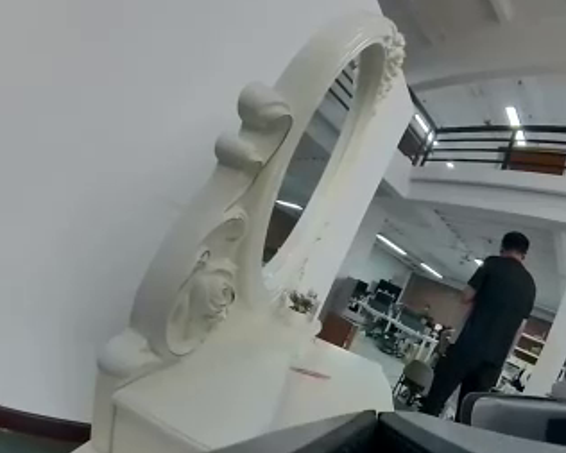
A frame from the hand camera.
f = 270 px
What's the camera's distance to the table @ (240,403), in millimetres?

278mm

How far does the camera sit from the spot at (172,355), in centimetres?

28.9cm

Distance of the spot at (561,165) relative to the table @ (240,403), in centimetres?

362.9cm

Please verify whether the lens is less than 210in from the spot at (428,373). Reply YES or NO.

YES

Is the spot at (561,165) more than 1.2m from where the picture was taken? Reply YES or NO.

YES

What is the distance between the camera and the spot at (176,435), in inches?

7.9in

